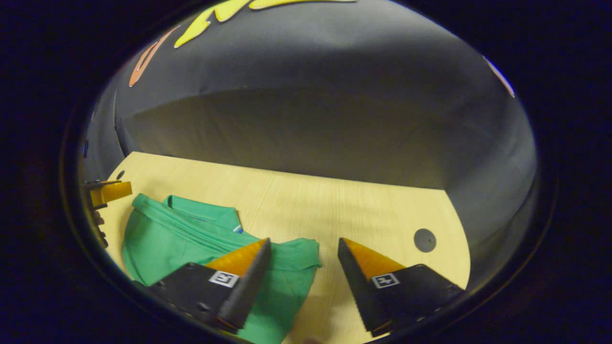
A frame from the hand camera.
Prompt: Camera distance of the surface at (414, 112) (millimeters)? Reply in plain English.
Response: In camera coordinates, the surface at (414, 112) has a depth of 146 mm.

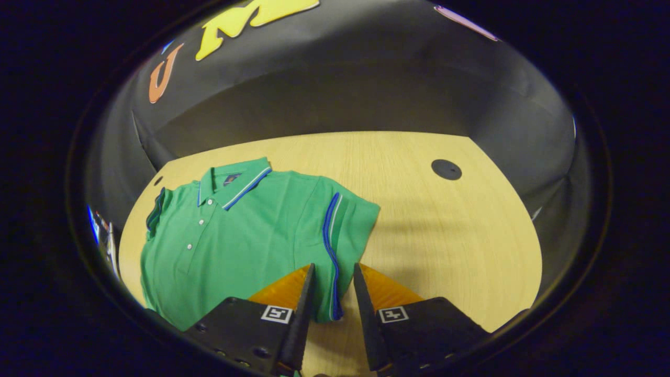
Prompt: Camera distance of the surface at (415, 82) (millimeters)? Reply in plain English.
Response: In camera coordinates, the surface at (415, 82) has a depth of 210 mm.

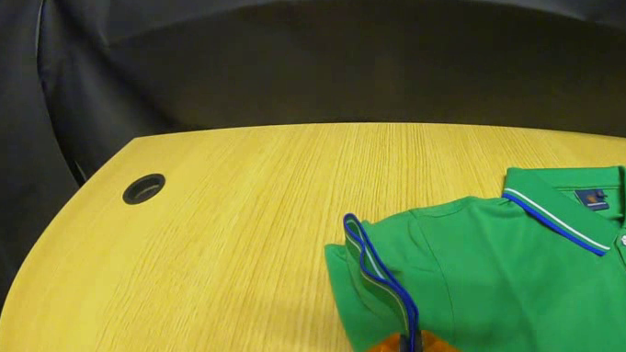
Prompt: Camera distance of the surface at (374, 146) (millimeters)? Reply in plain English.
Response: In camera coordinates, the surface at (374, 146) has a depth of 273 mm.

